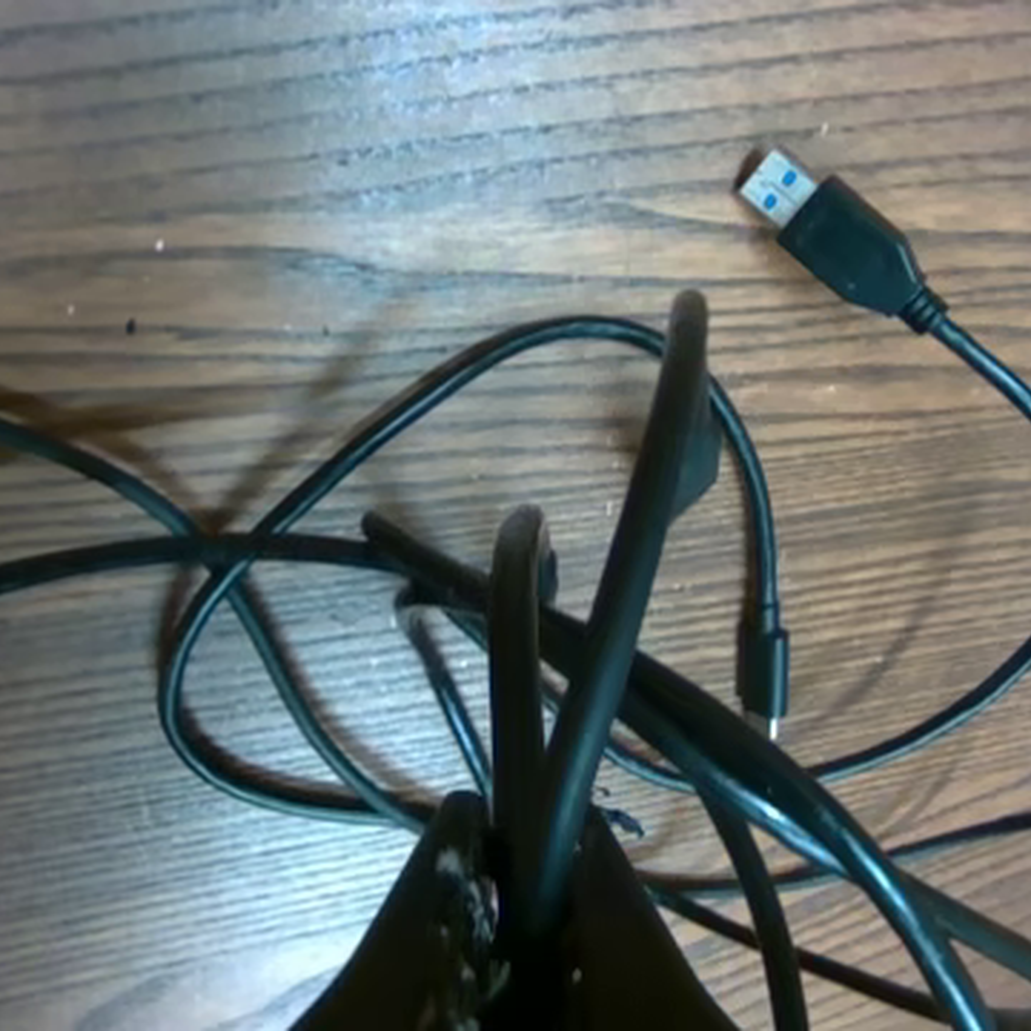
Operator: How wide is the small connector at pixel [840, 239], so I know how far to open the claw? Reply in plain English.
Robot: The width of the small connector at pixel [840, 239] is 17 millimetres.
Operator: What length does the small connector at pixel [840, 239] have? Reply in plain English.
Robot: In real life, the small connector at pixel [840, 239] is about 55 millimetres long.
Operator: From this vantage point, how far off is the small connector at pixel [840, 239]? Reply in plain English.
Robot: The photo places the small connector at pixel [840, 239] at a depth of 194 millimetres.
